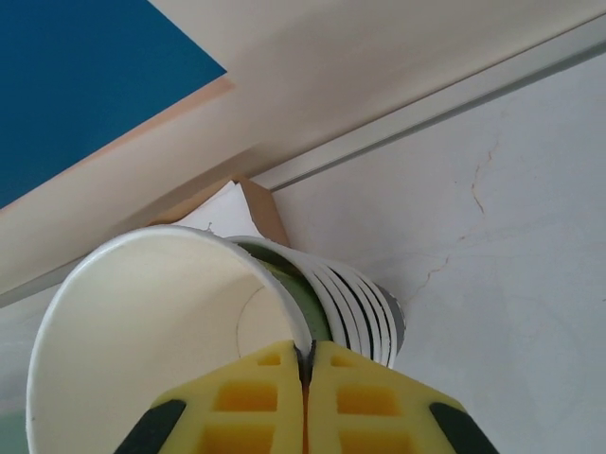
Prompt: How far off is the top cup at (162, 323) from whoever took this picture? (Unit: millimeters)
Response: 143 millimeters

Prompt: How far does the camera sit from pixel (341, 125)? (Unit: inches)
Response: 13.7 inches

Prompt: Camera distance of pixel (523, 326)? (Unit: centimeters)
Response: 26.1 centimeters

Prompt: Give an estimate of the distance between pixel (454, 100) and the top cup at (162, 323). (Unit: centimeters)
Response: 29.0 centimeters

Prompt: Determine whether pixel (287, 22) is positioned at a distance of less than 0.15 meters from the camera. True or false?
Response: False

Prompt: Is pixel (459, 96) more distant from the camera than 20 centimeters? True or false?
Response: True

